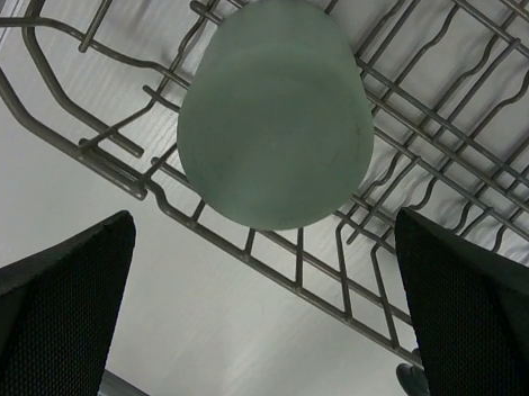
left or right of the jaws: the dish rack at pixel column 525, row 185 right
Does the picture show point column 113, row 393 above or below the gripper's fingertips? below
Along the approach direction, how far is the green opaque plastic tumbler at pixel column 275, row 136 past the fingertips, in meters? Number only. 0.01
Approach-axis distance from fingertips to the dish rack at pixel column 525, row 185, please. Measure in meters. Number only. 0.08
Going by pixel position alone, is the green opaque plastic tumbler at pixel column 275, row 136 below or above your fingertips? above
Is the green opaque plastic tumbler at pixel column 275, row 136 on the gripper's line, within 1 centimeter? nope
